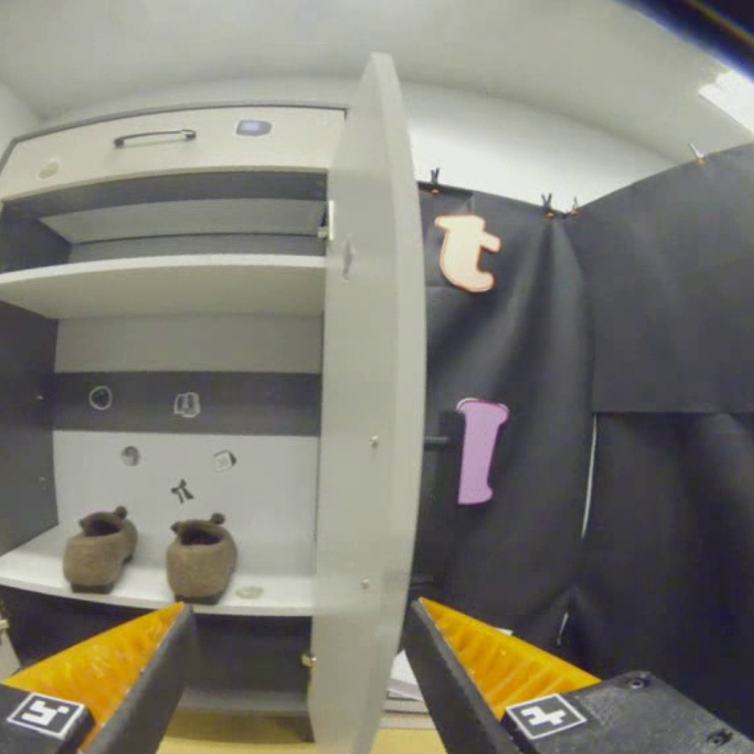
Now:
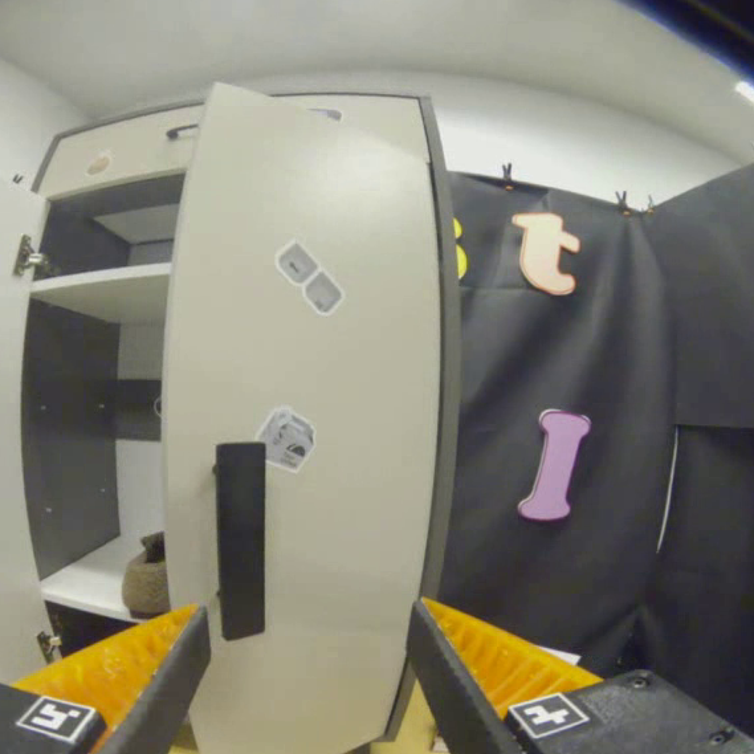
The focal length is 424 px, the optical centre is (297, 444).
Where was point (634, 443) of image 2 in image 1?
[552, 429]
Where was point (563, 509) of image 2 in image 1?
[486, 493]
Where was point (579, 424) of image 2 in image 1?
[498, 412]
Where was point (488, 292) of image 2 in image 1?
hidden
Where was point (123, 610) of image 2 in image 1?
[65, 585]
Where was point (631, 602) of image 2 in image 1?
[563, 581]
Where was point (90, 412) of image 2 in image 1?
[30, 403]
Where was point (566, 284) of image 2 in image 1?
[485, 281]
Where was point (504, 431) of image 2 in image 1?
hidden
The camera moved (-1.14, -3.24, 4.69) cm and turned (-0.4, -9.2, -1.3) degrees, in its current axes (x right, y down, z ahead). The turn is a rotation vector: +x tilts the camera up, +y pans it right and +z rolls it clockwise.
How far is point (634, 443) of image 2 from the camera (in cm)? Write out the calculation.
In image 1: (552, 429)
Lens distortion: too large to triangulate
Depth ≈ 85.2 cm
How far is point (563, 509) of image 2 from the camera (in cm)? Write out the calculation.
In image 1: (486, 493)
Lens distortion: too large to triangulate
Depth ≈ 91.0 cm
